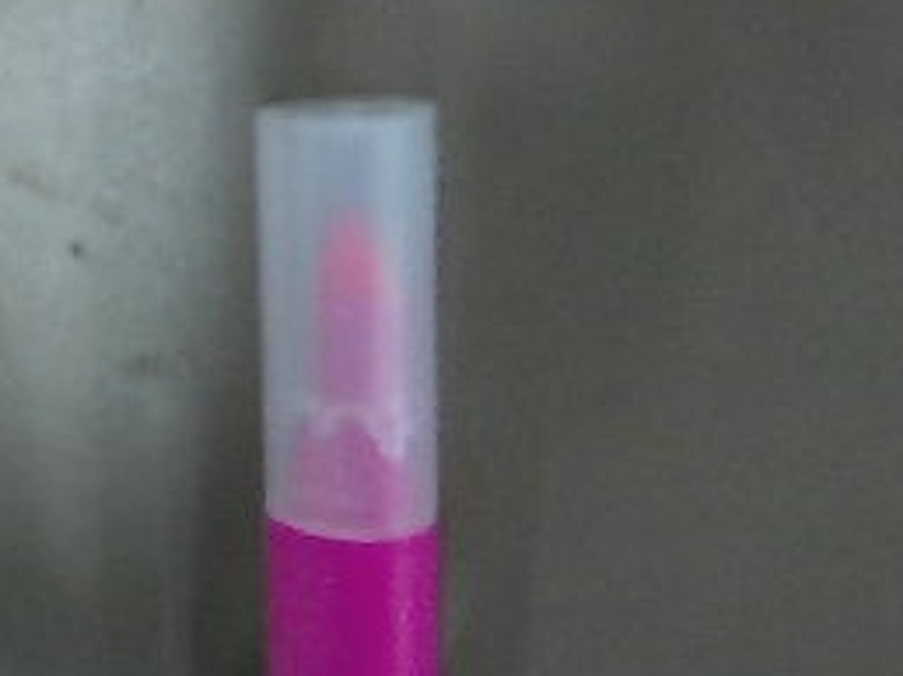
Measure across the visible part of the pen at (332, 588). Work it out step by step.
Real size ≈ 1.4 cm
Opposite edges: (268, 589), (436, 588)
Size in pixels = √((436 − 268)² + (589 − 588)²) = 168 px
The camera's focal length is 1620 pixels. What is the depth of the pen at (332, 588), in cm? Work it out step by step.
Depth = focal length × real size ÷ size in pixels = 1620 × 1.4 ÷ 168 = 13.5 cm
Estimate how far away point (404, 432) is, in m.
0.14
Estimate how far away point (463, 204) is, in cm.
14.4
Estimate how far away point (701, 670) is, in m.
0.15
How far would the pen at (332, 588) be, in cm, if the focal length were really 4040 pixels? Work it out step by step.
Depth = focal length × real size ÷ size in pixels = 4040 × 1.4 ÷ 168 = 33.7 cm
